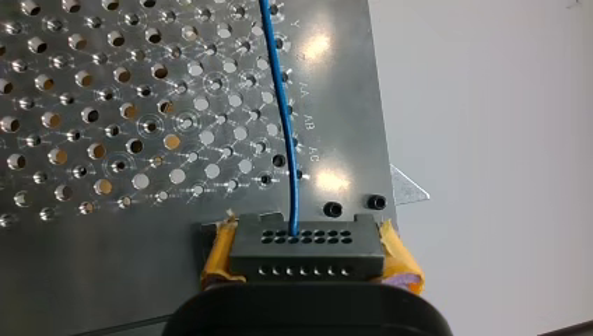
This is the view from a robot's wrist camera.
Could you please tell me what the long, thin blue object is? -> A blue wire
Is the gap between the camera and the black connector @ 308,245 smaller than 5cm? -> no
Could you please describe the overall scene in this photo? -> A metal board with rows of round holes and some engraved letters lies on a pale surface. A blue wire runs down to a dark grey block with rows of small holes, which sits between two orange-yellow pads near the bottom of the view.
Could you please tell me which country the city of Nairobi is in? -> Kenya
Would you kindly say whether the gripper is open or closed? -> Closed around a dark grey block
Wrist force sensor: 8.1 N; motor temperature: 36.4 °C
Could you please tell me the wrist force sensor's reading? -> 8.1 N
How long would a straight line from the black connector @ 308,245 to point 522,240 be (centimeters)? -> 27.2cm
